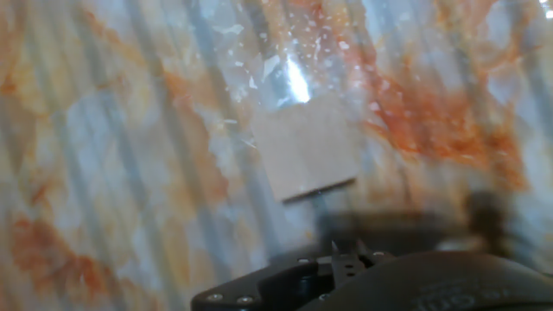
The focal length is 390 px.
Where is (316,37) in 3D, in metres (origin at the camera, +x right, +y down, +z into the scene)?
(0.027, -0.092, 0.301)

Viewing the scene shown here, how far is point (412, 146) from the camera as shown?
30.0 cm

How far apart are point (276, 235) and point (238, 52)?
148 mm

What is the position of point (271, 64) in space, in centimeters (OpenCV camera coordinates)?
(-0.8, -7.3, 30.5)

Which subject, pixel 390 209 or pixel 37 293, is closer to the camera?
pixel 390 209

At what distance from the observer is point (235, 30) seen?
0.306m

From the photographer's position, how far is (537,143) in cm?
29.3

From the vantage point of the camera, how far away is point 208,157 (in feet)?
1.024

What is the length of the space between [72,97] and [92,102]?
0.017 m

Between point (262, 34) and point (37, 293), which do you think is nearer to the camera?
point (262, 34)

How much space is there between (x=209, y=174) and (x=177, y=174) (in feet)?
0.086

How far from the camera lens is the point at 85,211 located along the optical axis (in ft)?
1.056

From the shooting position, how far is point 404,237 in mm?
305

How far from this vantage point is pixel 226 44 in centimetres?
30.7

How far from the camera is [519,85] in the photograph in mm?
292

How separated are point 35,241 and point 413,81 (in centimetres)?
33.1

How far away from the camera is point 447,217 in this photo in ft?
0.989

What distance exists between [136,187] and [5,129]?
121 mm

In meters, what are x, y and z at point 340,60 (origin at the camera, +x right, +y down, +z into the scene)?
(0.045, -0.075, 0.301)

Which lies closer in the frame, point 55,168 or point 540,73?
point 540,73

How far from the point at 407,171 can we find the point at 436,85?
0.223 ft
